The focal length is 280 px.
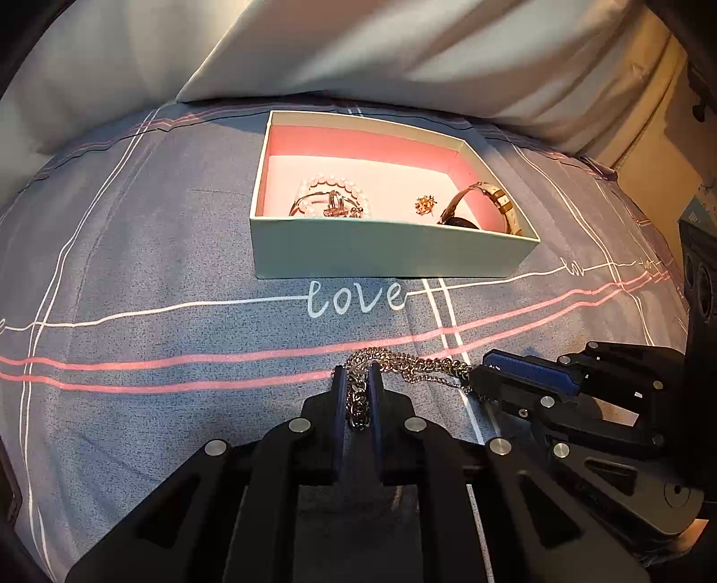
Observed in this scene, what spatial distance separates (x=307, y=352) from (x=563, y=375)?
13.5cm

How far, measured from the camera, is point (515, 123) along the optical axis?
0.398 metres

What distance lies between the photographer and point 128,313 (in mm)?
125

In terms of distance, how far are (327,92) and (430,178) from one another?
0.667ft

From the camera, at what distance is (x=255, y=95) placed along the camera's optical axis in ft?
0.932

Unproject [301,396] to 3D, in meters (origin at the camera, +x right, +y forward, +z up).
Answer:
(-0.027, 0.126, -0.046)

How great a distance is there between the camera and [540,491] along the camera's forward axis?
47mm

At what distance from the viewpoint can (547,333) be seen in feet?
0.593

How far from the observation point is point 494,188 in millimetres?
177

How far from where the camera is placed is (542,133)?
0.435 m

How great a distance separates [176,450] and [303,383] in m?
0.074

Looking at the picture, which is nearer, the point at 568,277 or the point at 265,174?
the point at 265,174

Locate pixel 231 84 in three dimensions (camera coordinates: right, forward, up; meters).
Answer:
(-0.165, 0.245, 0.282)

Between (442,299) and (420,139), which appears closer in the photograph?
(442,299)

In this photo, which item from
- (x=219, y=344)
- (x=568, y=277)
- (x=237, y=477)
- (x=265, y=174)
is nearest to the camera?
(x=237, y=477)

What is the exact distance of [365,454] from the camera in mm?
115

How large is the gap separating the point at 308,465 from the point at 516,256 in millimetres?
196

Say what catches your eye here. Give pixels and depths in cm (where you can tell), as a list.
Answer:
- silver chain necklace (403, 364)
- grey bedsheet (135, 269): 14.1 cm
- metal bangle (307, 205)
